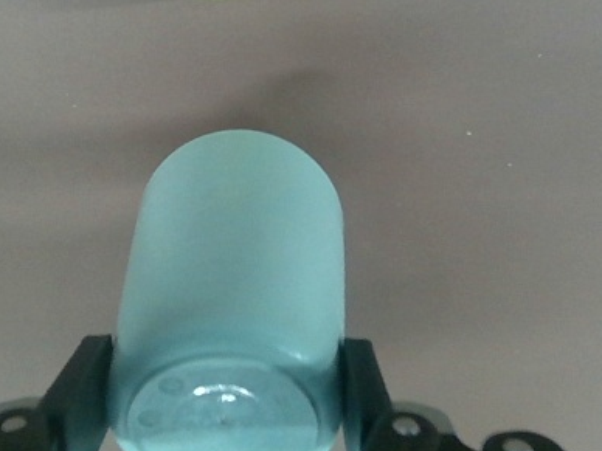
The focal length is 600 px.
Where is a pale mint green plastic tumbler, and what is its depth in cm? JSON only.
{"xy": [224, 391], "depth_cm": 13.5}
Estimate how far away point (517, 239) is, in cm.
36.2
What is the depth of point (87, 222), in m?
0.358
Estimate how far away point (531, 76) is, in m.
0.321
